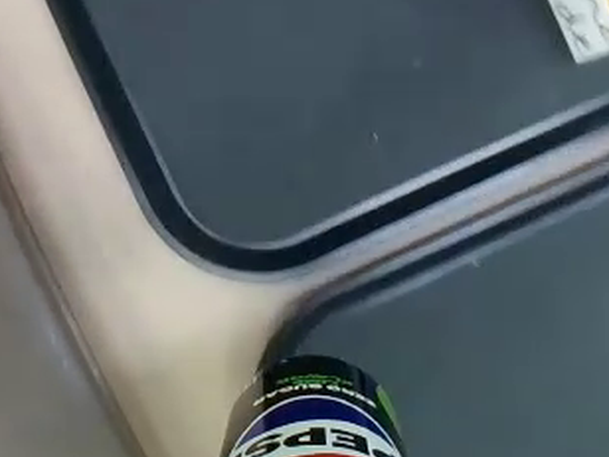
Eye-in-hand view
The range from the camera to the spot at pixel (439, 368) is 13.0 inches.
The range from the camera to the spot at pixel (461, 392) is 13.0 inches.
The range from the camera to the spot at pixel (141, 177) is 12.5 inches.
